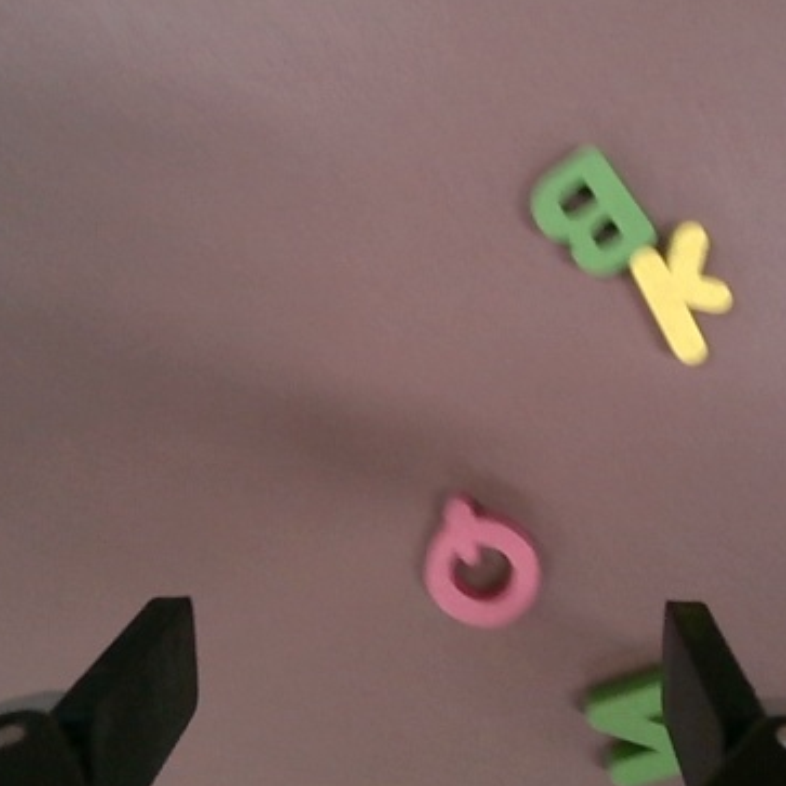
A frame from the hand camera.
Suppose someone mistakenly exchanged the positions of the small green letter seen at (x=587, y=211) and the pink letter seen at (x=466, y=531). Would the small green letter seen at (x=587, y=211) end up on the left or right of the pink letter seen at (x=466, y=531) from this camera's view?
left
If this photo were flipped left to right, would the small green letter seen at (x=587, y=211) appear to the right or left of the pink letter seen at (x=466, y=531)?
left
